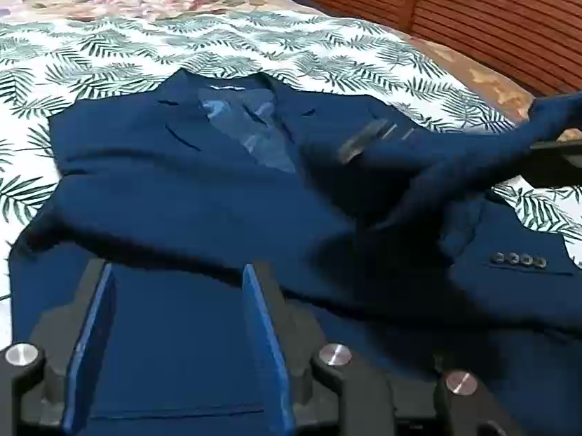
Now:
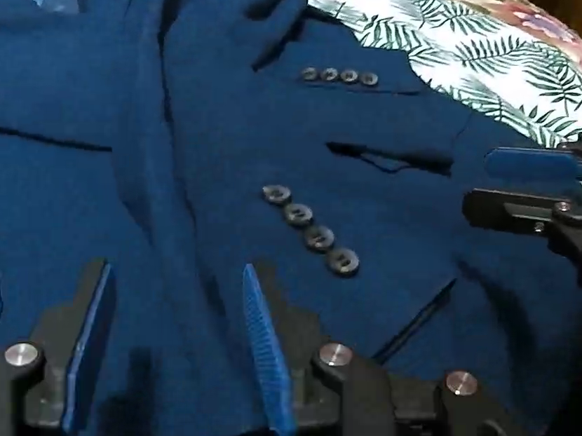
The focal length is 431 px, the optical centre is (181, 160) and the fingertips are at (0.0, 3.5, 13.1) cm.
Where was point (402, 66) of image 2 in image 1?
[559, 249]
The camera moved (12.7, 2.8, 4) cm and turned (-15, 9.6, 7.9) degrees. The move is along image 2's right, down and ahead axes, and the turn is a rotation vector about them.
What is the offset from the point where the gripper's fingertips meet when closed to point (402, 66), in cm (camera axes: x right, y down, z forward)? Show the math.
Same point in image 1: (559, 249)
Lens distortion: too large to triangulate
Depth by eye ≈ 28.7 cm
Right of the camera ≈ 16.5 cm
Down from the camera ≈ -7.0 cm
From the fingertips = (right, down, depth) - fingertips = (16.5, -7.0, 28.7) - (0.0, 3.5, 13.1) = (16.5, -10.5, 15.6) cm
Between the fingers? no
